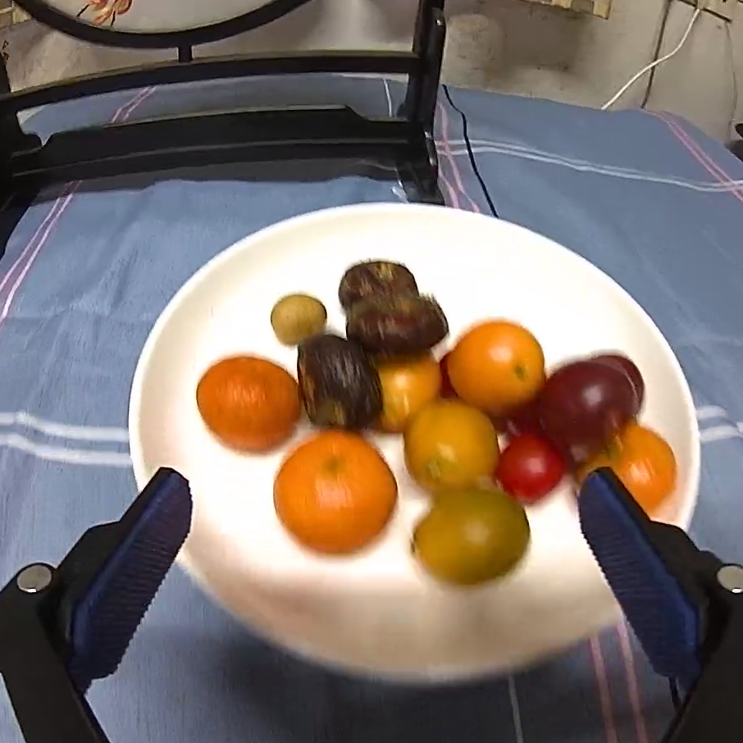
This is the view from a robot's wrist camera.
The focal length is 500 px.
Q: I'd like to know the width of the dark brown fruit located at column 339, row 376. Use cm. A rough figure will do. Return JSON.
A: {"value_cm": 3}
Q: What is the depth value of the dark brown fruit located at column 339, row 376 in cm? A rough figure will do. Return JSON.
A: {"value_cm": 18}
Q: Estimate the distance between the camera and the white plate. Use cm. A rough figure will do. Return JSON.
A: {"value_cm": 16}
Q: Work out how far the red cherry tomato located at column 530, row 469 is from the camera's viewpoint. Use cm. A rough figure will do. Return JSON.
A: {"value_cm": 19}
